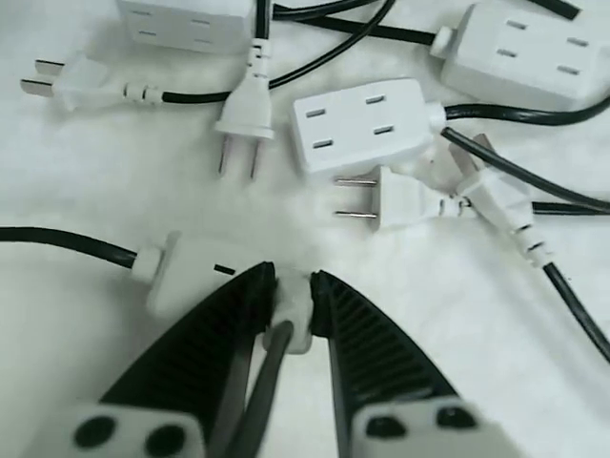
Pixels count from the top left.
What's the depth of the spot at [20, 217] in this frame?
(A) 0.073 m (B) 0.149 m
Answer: (B) 0.149 m
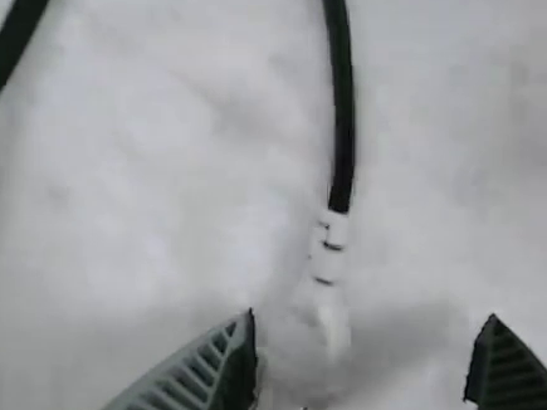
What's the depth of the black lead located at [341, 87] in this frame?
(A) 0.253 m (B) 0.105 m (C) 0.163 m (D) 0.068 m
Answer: (B) 0.105 m
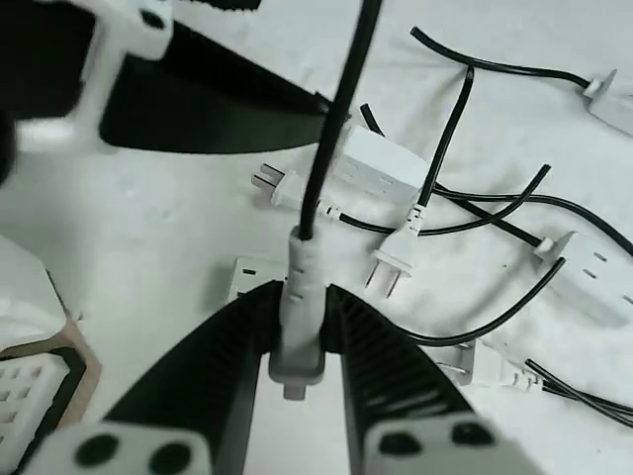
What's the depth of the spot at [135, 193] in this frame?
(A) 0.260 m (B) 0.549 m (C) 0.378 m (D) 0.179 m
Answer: (A) 0.260 m
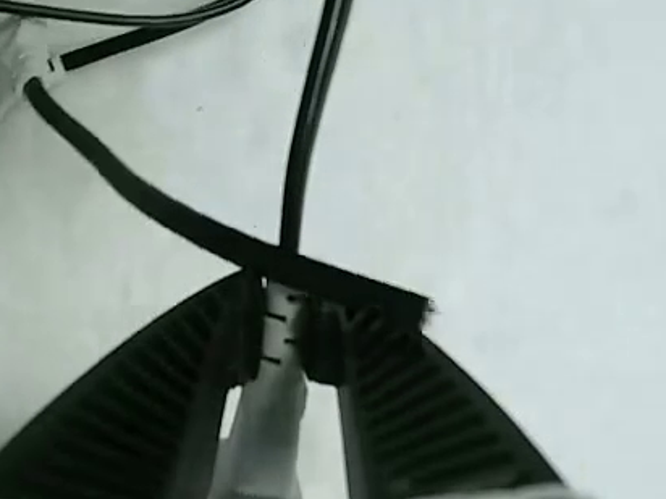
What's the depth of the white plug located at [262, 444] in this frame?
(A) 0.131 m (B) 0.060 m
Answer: (A) 0.131 m
